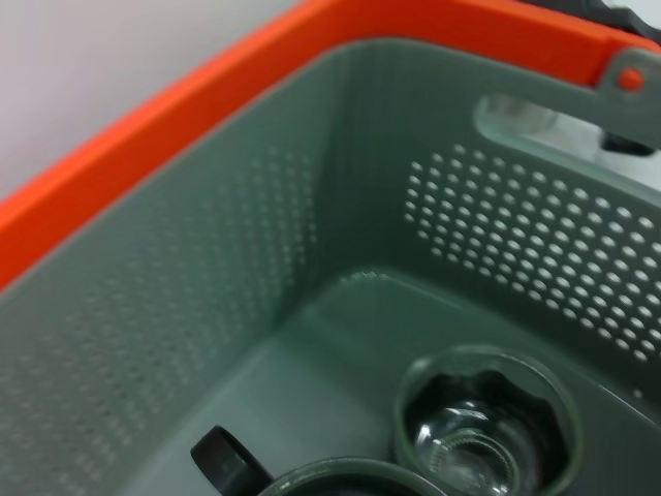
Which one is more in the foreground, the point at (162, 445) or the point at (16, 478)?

The point at (16, 478)

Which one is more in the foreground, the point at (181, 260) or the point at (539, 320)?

The point at (181, 260)

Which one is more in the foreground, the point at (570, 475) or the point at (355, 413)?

The point at (570, 475)

